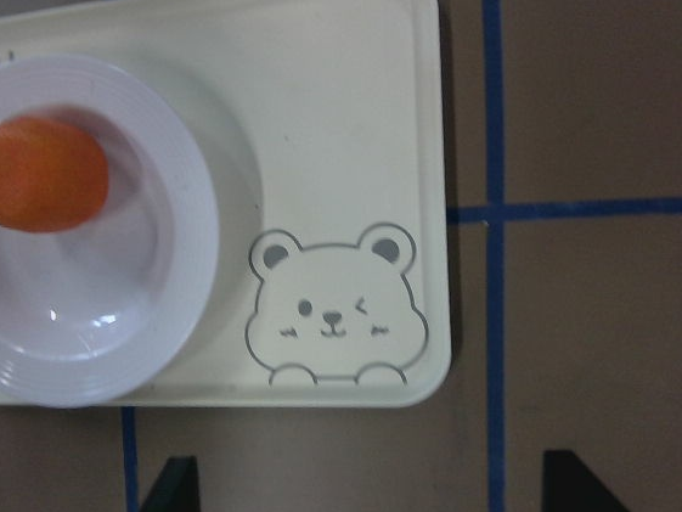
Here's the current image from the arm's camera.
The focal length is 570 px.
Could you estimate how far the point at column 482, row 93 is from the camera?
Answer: About 333 mm.
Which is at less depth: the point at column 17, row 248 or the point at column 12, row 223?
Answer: The point at column 12, row 223.
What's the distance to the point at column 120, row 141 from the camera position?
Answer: About 354 mm.
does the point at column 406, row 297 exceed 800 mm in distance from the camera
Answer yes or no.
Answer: No.
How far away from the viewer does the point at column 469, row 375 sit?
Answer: About 342 mm.
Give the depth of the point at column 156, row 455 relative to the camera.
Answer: About 382 mm.
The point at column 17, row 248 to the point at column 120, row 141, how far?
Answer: About 116 mm.
